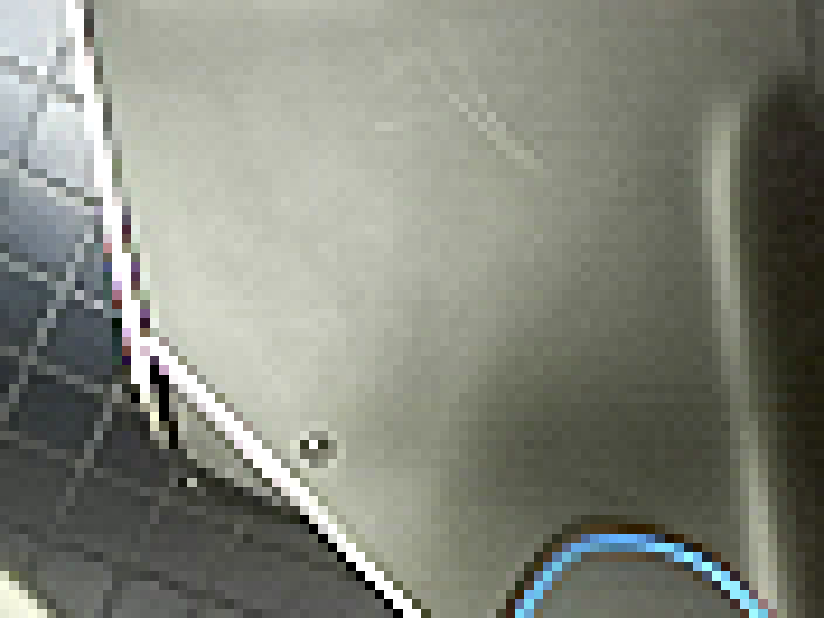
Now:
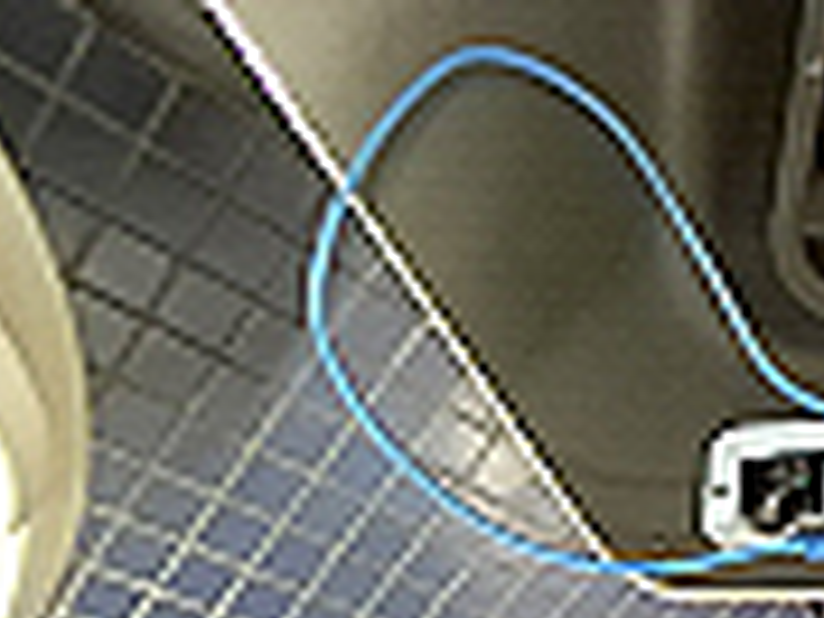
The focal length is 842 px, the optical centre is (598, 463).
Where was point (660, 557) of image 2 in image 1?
out of view
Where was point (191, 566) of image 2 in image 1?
out of view
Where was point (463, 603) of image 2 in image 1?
out of view
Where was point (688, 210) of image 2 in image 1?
out of view
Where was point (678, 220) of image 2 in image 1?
out of view
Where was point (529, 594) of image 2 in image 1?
out of view
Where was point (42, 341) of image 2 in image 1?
out of view
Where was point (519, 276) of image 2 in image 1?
out of view
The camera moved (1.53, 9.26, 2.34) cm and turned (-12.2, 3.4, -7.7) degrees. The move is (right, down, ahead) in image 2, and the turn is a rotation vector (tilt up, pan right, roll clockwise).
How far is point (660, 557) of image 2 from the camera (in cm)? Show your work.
Same point in image 1: out of view, so can't triangulate
Depth by eye ≈ 36.3 cm
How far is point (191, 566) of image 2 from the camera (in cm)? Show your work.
Same point in image 1: out of view, so can't triangulate
Depth by eye ≈ 69.0 cm
